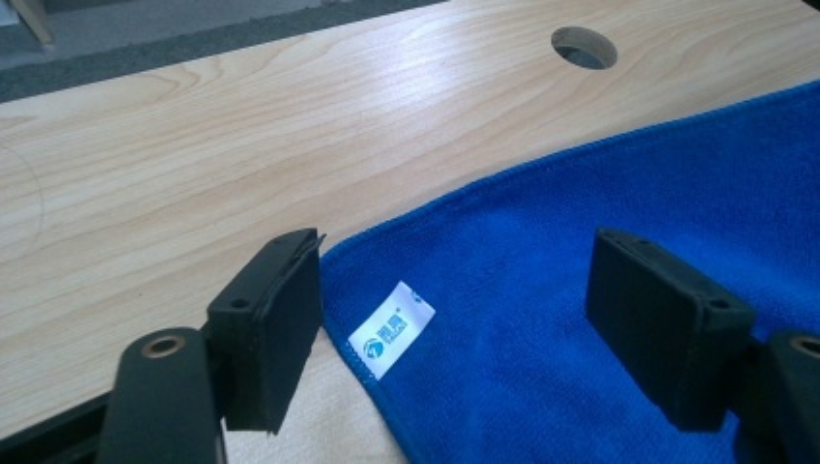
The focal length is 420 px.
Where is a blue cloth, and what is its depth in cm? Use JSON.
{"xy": [507, 389], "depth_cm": 16.7}
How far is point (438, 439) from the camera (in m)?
0.16
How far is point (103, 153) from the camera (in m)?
0.21
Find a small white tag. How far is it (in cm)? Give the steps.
Position in the image: (383, 337)
Endpoints: (362, 360), (420, 297)
Size in pixels = √((420 - 362)² + (360 - 297)²) = 86 px
Physical size ≈ 3.6 cm
Distance = focal length × physical size / size in pixels = 420 × 3.6 / 86 = 17.6 cm
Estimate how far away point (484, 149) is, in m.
0.24
